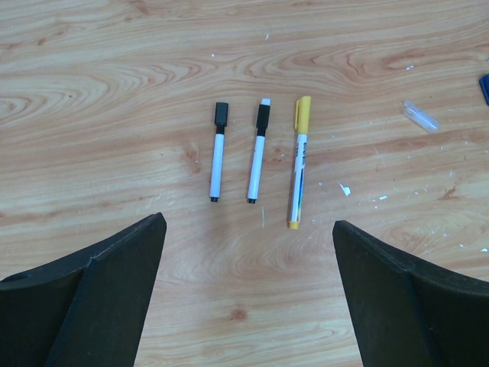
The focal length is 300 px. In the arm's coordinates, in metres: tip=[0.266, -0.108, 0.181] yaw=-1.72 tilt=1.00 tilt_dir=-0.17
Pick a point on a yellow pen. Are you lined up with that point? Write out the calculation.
Yellow pen: at (302, 106)
Where the gripper would land if lowered straight down: (244, 224)
Error right in the picture ≈ 0.059 m
Error up in the picture ≈ 0.125 m
Picture right, in the arm's axes = (cos(yaw), sin(yaw)) = (cos(-1.72), sin(-1.72)) = (-0.149, -0.989)
Picture up, in the arm's axes = (-sin(yaw), cos(yaw)) = (0.989, -0.149)
Move = error right × picture right + error up × picture up = 0.059 × (-0.149, -0.989) + 0.125 × (0.989, -0.149) = (0.115, -0.077) m
Target = tip + move = (0.266, -0.108) + (0.115, -0.077) = (0.381, -0.185) m
Length of the move = √(0.115² + (-0.077)²) = 0.138 m
Lined up (within 0.02 m)? 0.138 ≥ 0.02, so no
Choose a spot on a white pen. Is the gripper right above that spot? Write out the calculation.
White pen: at (263, 111)
Where the gripper would land if lowered straight down: (244, 224)
Error right in the picture ≈ 0.017 m
Error up in the picture ≈ 0.118 m
Picture right, in the arm's axes = (cos(yaw), sin(yaw)) = (cos(-1.72), sin(-1.72)) = (-0.149, -0.989)
Picture up, in the arm's axes = (-sin(yaw), cos(yaw)) = (0.989, -0.149)
Move = error right × picture right + error up × picture up = 0.017 × (-0.149, -0.989) + 0.118 × (0.989, -0.149) = (0.114, -0.034) m
Target = tip + move = (0.266, -0.108) + (0.114, -0.034) = (0.380, -0.142) m
Length of the move = √(0.114² + (-0.034)²) = 0.119 m
Lined up (within 0.02 m)? 0.119 ≥ 0.02, so no
